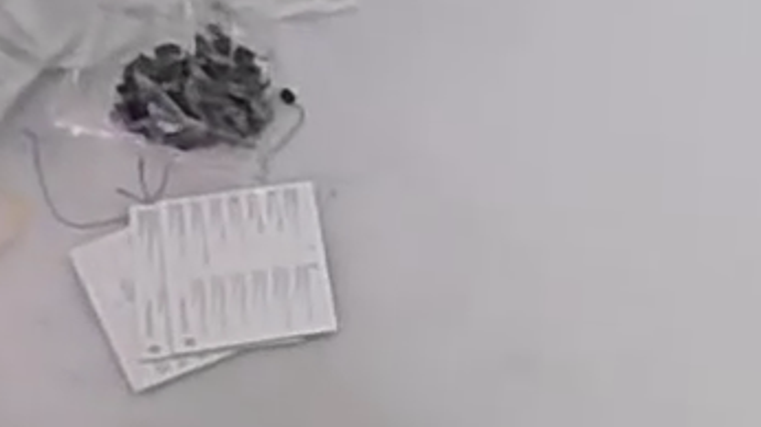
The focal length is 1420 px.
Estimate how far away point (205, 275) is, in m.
0.786
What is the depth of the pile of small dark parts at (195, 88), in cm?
82.1
